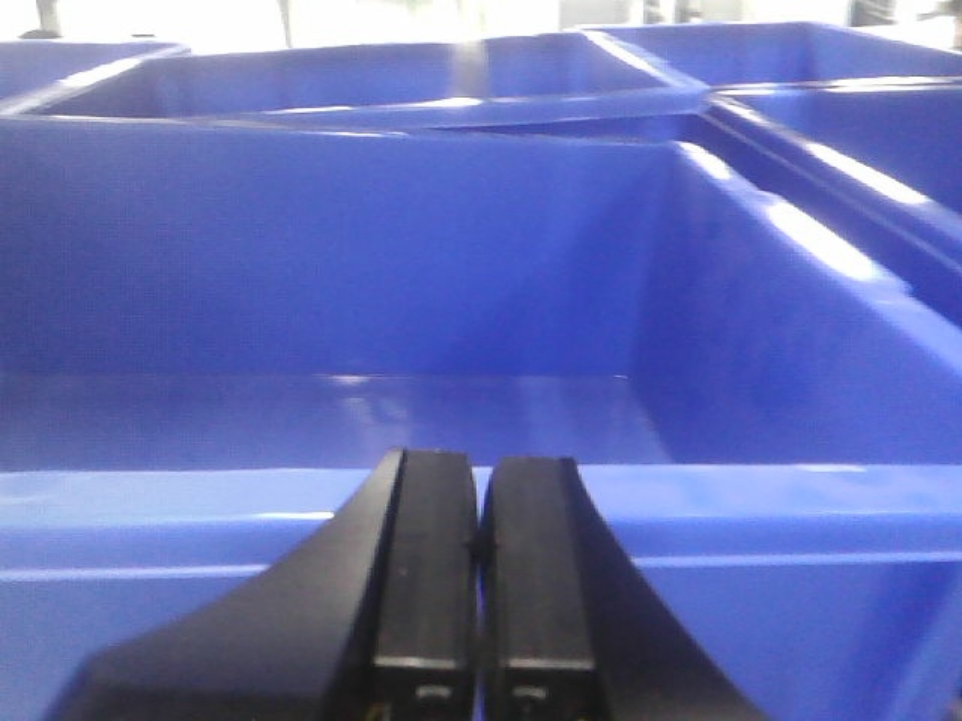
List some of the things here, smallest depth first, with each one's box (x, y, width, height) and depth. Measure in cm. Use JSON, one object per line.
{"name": "blue plastic bin", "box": [0, 466, 962, 255], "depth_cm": 17.0}
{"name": "blue plastic bin", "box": [0, 119, 962, 351], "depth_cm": 47.4}
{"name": "blue plastic bin", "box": [697, 86, 265, 237], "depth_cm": 57.8}
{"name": "blue plastic bin", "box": [39, 33, 667, 95], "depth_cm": 78.3}
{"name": "blue plastic bin", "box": [601, 23, 361, 64], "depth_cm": 95.7}

